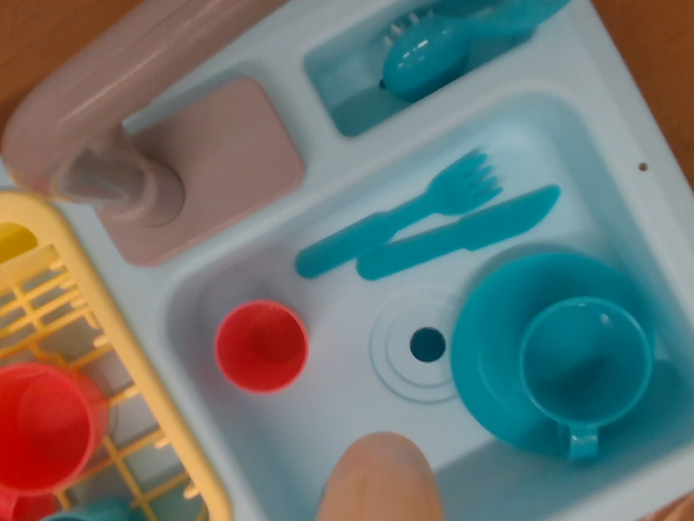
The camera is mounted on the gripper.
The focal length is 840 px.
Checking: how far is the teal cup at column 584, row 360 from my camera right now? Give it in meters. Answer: 0.406 meters
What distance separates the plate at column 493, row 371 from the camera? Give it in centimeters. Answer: 40.5 centimeters
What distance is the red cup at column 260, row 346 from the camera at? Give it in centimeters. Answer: 41.5 centimeters
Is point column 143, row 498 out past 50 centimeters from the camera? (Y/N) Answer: N
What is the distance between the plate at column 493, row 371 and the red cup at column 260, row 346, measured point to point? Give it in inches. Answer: 4.5 inches
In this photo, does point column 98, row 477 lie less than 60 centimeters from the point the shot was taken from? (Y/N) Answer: Y
